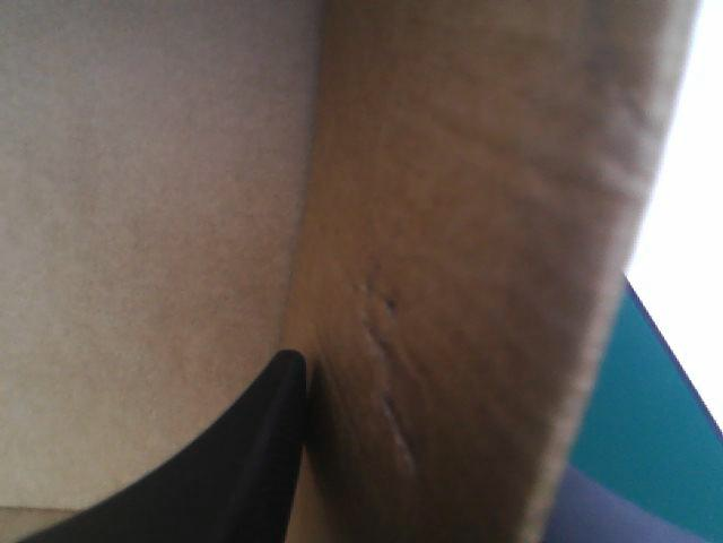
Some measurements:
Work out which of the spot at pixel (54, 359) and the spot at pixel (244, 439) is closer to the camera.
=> the spot at pixel (244, 439)
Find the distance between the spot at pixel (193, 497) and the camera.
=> ~2.7 inches
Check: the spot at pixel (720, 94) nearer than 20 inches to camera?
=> yes
